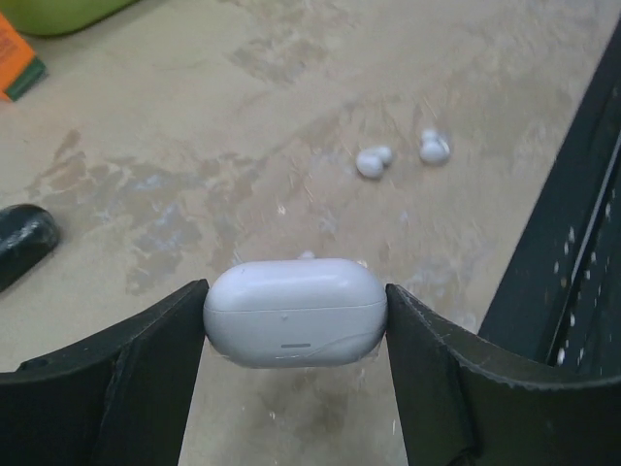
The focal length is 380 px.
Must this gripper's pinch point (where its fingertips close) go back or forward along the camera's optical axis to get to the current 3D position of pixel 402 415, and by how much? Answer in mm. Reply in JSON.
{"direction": "back", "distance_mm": 26}

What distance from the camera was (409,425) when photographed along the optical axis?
0.11 meters

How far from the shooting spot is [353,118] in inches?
12.06

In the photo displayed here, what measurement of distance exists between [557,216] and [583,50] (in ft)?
0.68

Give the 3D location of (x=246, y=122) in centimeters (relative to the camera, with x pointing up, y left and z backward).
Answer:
(9.2, 5.7, -30.8)

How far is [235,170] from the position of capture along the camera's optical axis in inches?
11.02

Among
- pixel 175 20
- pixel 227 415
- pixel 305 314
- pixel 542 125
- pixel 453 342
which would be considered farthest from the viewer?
pixel 175 20

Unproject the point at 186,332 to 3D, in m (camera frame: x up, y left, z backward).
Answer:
(-0.031, 0.042, -0.123)

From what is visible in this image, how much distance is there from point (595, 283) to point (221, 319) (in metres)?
0.22

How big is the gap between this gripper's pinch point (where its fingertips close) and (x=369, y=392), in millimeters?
81

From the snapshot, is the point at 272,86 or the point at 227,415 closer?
the point at 227,415

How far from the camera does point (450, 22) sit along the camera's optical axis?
380 millimetres

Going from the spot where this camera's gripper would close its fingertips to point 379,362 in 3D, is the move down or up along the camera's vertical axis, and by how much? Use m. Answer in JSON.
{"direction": "down", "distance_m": 0.044}

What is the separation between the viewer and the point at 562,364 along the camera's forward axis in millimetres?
197

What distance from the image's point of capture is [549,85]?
0.32 meters

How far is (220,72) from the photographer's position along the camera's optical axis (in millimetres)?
345

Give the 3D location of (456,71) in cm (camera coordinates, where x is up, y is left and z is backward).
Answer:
(14.8, -12.6, -33.7)

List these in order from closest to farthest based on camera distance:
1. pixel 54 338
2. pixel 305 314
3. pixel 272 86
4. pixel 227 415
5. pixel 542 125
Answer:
pixel 305 314 → pixel 227 415 → pixel 54 338 → pixel 542 125 → pixel 272 86

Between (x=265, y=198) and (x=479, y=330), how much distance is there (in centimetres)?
15.9

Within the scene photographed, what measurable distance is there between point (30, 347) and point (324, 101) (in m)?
0.27

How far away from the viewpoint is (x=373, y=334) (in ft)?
0.42

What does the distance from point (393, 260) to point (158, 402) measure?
16.5 cm

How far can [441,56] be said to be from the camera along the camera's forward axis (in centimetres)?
34.9

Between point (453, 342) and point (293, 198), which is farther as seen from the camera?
point (293, 198)

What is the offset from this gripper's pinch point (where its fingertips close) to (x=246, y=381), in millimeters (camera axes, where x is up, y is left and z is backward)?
(-52, 29, -51)

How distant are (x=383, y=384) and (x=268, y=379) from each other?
0.06 meters
